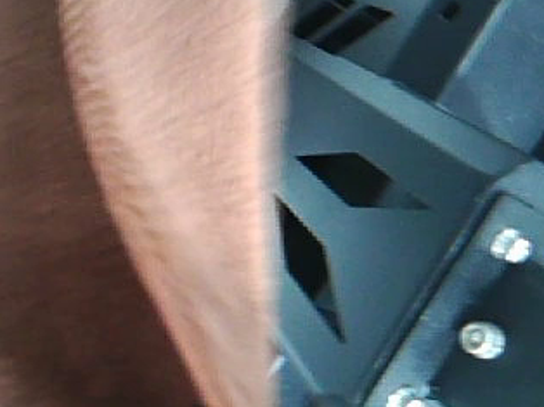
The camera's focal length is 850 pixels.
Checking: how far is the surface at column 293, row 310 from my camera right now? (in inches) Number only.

10.3

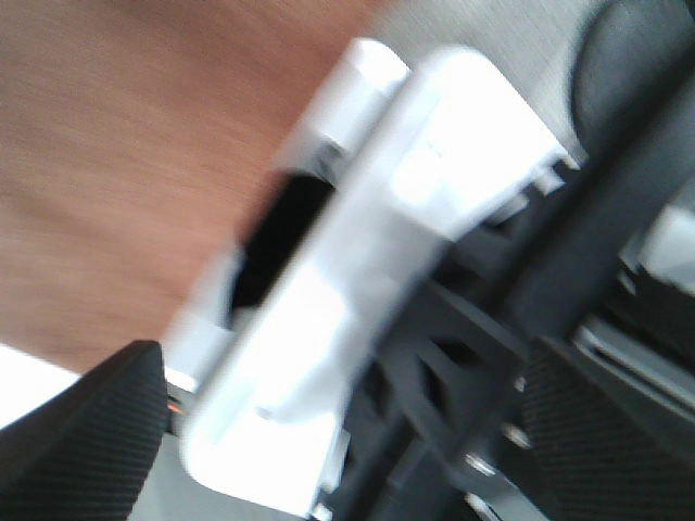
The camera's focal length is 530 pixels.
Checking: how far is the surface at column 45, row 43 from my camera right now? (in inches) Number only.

7.2

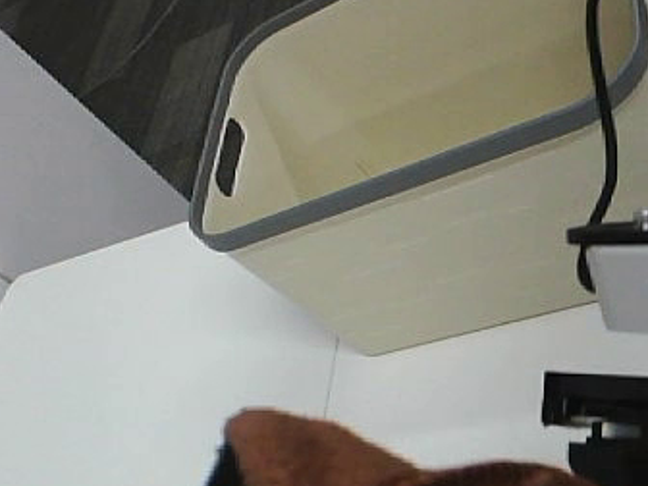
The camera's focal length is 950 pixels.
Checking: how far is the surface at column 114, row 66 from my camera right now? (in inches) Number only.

133.1

